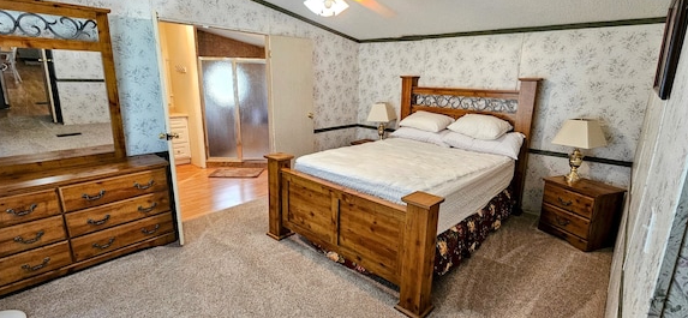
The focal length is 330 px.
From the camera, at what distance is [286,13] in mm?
3927

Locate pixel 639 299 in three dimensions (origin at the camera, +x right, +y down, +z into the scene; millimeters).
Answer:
(729, 346, 778)

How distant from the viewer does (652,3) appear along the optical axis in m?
2.31

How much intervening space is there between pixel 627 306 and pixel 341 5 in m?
2.34

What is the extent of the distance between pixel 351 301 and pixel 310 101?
2.86 m

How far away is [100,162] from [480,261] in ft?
10.4

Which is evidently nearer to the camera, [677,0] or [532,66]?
[677,0]

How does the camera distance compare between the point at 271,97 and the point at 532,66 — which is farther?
the point at 271,97

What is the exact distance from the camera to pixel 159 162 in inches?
108

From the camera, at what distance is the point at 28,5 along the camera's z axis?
88.5 inches

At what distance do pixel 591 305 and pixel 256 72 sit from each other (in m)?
4.92

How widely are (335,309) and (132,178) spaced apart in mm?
1821

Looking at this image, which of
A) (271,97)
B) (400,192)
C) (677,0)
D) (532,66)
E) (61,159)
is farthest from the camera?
(271,97)

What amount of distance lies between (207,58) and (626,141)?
5.29 m

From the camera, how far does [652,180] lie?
1.08 meters

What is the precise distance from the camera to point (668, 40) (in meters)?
1.47

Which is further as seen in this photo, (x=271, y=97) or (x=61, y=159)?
(x=271, y=97)

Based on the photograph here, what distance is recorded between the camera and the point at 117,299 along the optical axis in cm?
221

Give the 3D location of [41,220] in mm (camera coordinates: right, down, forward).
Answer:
(-1989, 401, 2261)

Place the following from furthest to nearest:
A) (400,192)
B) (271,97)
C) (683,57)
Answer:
(271,97) > (400,192) > (683,57)

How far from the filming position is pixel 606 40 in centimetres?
279

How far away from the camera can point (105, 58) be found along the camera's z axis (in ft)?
8.52

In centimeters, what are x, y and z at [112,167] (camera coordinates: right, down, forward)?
(-177, 6, 260)
